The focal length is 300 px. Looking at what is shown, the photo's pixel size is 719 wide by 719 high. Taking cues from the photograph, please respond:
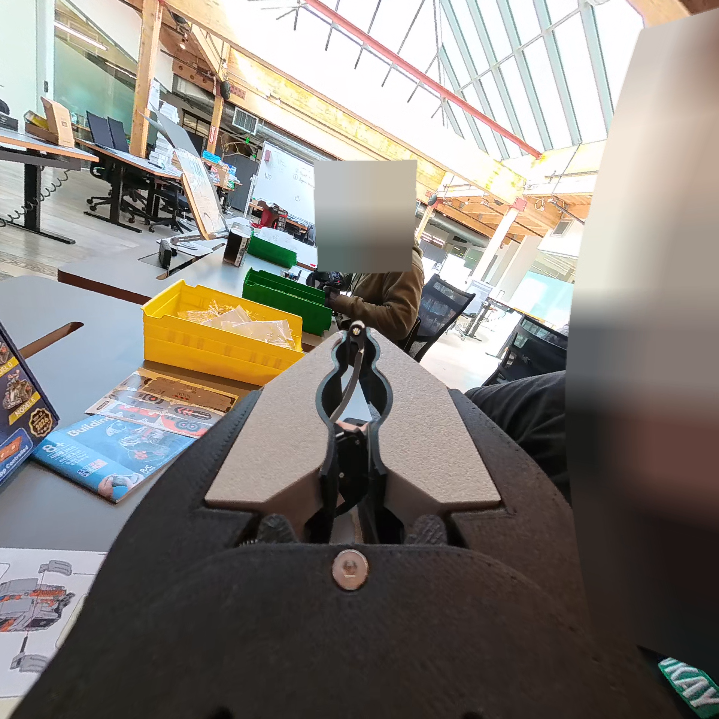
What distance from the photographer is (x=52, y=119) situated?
6.909 ft

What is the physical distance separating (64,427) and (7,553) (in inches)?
5.94

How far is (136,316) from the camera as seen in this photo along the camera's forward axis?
0.661 meters

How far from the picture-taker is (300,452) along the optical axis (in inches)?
2.96

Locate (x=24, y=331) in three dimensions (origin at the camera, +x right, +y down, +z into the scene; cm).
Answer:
(-53.9, -4.5, 48.5)

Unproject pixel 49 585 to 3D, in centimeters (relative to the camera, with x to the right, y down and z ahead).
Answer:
(-25.4, 18.5, 24.7)

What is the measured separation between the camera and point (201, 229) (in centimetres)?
115.9

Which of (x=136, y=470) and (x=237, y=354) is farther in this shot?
(x=237, y=354)

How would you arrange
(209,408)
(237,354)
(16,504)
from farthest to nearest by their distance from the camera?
(237,354), (209,408), (16,504)

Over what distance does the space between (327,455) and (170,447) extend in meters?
0.421

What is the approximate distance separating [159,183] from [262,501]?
16.927ft

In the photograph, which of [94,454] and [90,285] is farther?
[90,285]

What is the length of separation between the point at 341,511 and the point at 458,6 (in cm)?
754.2

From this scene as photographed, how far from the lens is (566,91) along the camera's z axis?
473.6 cm

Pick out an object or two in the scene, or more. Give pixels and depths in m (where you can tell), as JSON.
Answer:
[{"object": "thin dark rod", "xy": [357, 374]}, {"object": "seated person", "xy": [385, 296], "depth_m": 1.149}]

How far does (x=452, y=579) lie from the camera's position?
4.9cm

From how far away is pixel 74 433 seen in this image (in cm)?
36.5

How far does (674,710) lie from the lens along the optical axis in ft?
0.132
